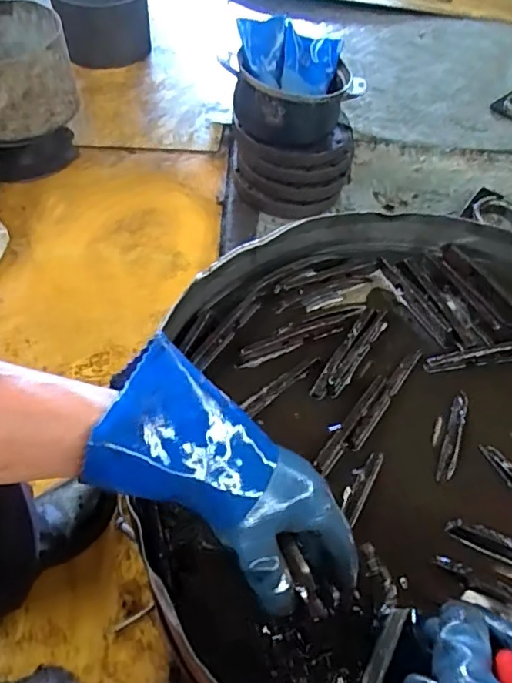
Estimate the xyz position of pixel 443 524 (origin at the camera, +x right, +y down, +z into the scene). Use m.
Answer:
(0.170, 0.165, 0.510)

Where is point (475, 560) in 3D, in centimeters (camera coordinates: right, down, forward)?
(19.1, 19.1, 49.1)

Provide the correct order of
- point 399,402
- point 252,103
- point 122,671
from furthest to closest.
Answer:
point 252,103 → point 122,671 → point 399,402

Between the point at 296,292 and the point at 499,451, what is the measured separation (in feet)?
0.910

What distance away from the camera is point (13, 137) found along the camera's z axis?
129.4 cm

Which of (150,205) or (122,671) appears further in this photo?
(150,205)

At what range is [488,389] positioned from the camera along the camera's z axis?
0.610 metres

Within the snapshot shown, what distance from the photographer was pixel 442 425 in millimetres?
571

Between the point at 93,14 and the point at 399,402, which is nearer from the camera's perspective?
the point at 399,402

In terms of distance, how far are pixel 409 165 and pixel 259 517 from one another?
3.888 ft

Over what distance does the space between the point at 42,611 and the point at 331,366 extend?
1.832 feet

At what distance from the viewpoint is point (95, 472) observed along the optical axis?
0.367m

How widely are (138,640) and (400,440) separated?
0.481 meters

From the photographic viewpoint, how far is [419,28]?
6.282 ft

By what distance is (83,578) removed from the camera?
0.825 metres

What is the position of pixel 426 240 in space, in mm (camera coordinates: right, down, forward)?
(217, -128, 719)

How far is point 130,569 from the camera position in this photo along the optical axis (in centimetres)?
83.1

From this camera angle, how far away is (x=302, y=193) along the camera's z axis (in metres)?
1.252

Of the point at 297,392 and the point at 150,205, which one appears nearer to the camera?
the point at 297,392

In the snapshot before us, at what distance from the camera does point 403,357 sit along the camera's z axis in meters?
0.617

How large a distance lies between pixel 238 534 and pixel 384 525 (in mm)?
191

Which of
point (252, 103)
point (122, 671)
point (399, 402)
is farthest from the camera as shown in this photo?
point (252, 103)

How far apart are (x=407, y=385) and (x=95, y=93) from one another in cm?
141.3
